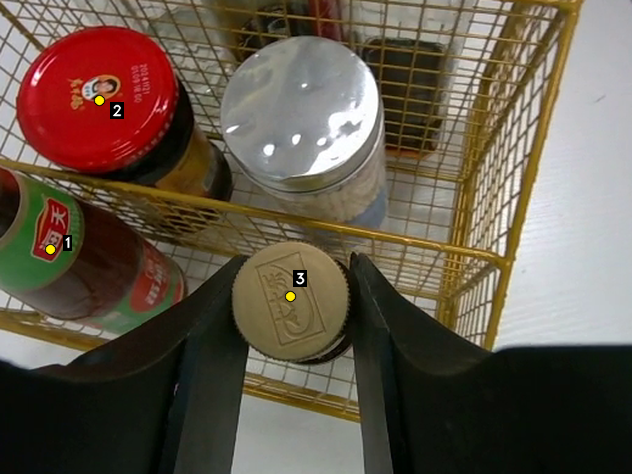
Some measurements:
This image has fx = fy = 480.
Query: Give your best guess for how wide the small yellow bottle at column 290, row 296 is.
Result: Something like 2.7 centimeters.
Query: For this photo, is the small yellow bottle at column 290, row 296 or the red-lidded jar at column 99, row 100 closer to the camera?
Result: The small yellow bottle sits closer.
